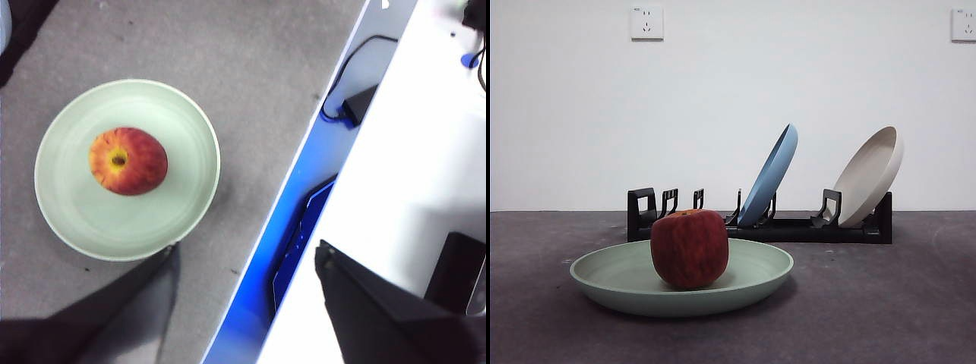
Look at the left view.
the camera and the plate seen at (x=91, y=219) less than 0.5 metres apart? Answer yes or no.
Yes.
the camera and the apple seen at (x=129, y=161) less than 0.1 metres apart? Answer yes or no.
No.
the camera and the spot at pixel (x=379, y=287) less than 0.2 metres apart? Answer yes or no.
Yes.
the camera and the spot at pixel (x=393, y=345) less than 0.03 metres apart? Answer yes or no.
No.
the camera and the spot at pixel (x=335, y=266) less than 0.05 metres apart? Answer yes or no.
No.
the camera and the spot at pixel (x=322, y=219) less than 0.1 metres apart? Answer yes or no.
No.
